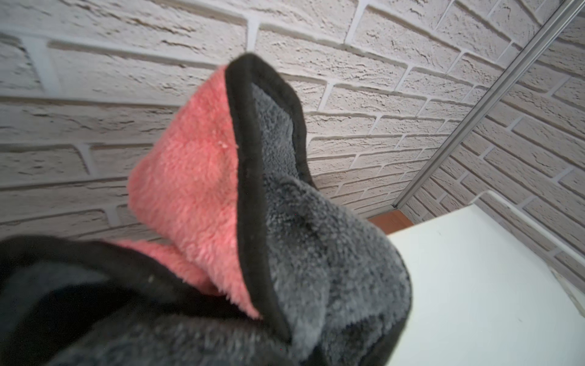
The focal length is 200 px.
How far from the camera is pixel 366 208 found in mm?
744

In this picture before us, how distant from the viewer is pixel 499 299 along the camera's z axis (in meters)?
0.161

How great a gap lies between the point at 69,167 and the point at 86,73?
4.06 inches

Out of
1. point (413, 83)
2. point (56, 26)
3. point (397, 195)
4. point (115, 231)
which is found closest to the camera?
point (56, 26)

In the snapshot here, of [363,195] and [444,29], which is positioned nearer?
[444,29]

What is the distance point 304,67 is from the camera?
28.1 centimetres

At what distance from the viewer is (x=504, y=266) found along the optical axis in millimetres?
194

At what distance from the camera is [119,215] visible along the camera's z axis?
29.6 cm

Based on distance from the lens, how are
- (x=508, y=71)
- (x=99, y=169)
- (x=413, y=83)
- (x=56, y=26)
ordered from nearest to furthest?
(x=56, y=26) < (x=99, y=169) < (x=413, y=83) < (x=508, y=71)

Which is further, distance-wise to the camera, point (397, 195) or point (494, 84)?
point (397, 195)

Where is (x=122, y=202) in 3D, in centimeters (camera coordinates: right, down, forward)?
(-23.0, 2.0, 28.3)

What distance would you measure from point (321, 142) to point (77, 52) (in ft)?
1.091

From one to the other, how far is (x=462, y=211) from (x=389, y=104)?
25.1 centimetres

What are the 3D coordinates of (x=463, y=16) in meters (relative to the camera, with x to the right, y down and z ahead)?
(0.293, -0.268, 0.343)

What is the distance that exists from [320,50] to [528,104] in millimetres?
626

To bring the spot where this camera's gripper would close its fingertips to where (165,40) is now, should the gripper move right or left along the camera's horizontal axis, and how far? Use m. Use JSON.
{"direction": "left", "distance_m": 0.115}

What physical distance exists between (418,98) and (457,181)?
0.385 m

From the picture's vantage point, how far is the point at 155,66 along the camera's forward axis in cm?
20.2

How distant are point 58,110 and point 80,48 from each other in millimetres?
61

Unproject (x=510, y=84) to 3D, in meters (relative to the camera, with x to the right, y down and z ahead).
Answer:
(0.578, -0.251, 0.531)

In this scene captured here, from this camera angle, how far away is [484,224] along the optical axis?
0.789 feet

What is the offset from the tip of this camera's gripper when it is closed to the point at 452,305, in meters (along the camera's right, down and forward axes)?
(0.116, 0.028, 0.049)

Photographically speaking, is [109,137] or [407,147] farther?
[407,147]

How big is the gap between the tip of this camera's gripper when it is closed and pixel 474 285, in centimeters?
16.7

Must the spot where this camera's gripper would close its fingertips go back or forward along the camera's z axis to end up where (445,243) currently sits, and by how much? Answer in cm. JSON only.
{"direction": "forward", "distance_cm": 9.8}

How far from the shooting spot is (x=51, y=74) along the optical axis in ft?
0.562

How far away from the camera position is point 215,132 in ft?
0.200
